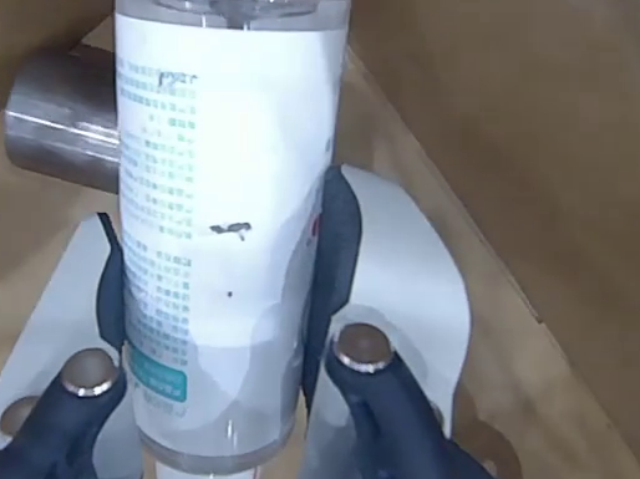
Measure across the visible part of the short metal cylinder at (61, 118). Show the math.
Real size ≈ 4.2 cm
Opposite edges: (61, 46), (61, 179)
Apparent size = 179 - 46 = 133 px
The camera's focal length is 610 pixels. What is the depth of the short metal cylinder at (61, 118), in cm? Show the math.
Distance = focal length · real size / apparent size = 610 · 4.2 / 133 = 19.3 cm
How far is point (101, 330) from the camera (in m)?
0.100
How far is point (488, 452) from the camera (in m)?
0.219
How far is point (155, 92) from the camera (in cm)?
9.2
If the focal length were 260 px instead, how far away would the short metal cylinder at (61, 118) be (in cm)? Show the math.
Distance = focal length · real size / apparent size = 260 · 4.2 / 133 = 8.2 cm
